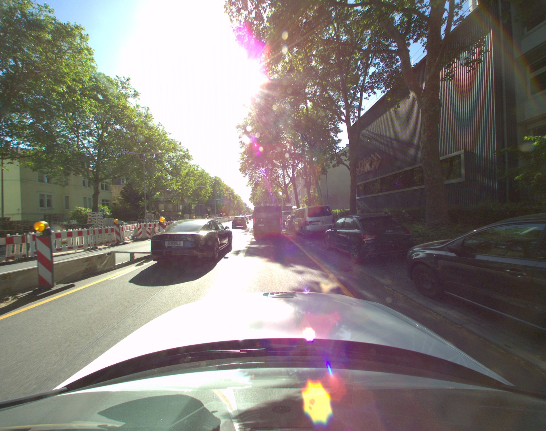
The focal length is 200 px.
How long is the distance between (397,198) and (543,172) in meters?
11.4

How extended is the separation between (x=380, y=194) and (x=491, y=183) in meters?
9.97

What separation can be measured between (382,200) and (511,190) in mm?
10066

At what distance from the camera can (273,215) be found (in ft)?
45.4

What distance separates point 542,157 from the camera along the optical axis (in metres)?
7.07

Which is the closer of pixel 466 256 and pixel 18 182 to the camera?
pixel 466 256

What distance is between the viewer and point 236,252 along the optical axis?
8281 millimetres

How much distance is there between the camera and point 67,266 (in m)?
4.95

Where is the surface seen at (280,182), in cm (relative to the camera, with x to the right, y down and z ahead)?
(80, -669, 4367)

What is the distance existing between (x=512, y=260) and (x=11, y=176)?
43.9 m

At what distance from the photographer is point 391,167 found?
63.9 feet

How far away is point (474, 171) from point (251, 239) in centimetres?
1391

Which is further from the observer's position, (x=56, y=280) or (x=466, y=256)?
(x=56, y=280)

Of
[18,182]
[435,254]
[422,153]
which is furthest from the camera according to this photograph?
[18,182]

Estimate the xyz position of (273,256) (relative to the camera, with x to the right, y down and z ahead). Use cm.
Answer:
(-11, 154, 756)

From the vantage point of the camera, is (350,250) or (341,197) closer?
(350,250)

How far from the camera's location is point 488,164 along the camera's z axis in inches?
450

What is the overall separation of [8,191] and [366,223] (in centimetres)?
4210

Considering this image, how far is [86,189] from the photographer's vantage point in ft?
113

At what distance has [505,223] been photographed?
8.39ft

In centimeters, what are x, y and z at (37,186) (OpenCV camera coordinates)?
(-3302, -379, 2818)

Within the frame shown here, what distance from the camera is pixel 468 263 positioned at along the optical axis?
2811 millimetres

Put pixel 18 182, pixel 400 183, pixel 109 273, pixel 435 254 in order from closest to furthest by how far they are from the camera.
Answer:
pixel 435 254
pixel 109 273
pixel 400 183
pixel 18 182
